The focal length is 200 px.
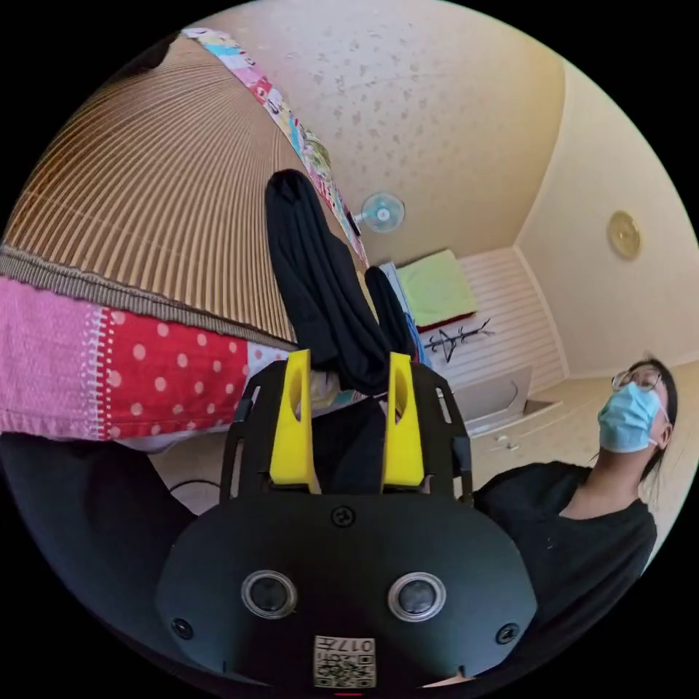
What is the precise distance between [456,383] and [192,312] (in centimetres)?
287.2

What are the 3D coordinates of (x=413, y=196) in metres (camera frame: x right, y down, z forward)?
(0.612, -1.583, 1.600)

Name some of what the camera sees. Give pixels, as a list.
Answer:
- striped mat (159, 203)

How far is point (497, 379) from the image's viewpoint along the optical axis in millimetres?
2178

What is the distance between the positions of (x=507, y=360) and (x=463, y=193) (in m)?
2.156

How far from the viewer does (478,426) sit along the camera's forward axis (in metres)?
2.401

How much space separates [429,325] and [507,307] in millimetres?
1219

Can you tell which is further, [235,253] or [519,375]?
[519,375]

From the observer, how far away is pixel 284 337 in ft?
0.738

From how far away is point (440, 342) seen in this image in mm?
2562

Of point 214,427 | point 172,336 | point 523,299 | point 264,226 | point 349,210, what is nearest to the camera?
point 172,336

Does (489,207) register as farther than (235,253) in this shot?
Yes

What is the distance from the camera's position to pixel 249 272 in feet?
0.650

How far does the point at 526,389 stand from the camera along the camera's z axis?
2.201 m

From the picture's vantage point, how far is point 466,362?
2.517 meters

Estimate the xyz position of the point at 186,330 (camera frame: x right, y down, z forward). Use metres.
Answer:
(-0.118, -0.019, 0.118)

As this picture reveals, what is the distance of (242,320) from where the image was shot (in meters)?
0.173

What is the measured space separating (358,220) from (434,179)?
2.853 feet
